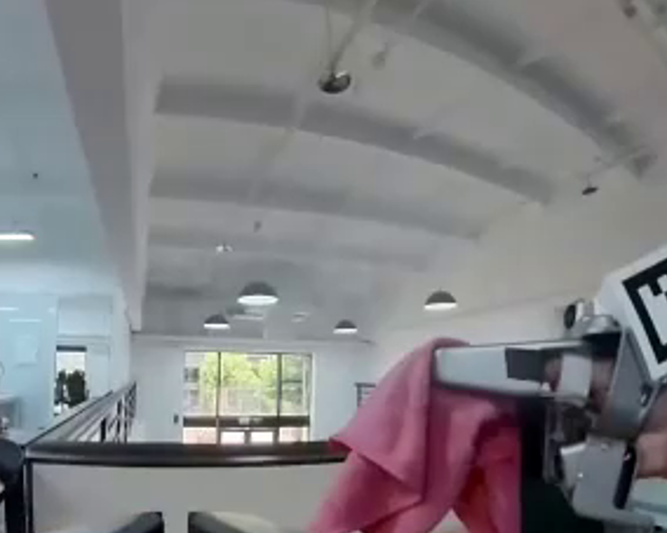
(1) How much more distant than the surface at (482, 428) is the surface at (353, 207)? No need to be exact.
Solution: 5.6 meters.
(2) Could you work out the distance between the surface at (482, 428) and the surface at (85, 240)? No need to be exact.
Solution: 6.1 meters.
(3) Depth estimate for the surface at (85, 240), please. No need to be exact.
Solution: 4.8 meters.
